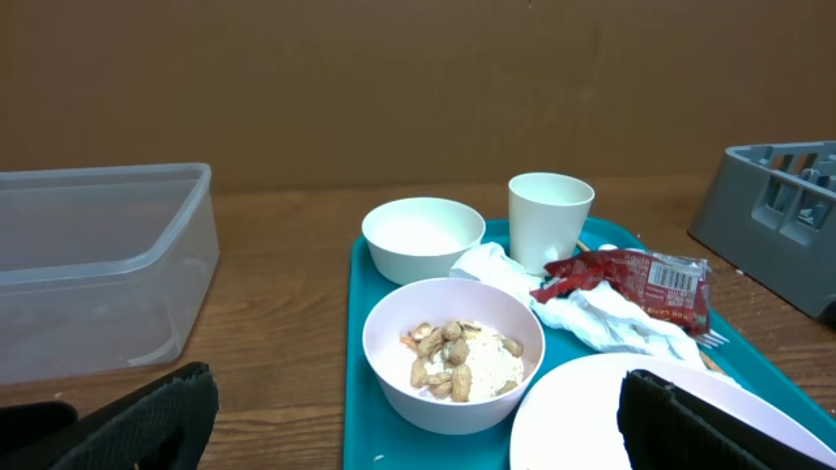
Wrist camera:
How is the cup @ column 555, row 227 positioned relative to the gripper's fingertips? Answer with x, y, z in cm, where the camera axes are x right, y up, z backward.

(12.3, 4.1, -28.3)

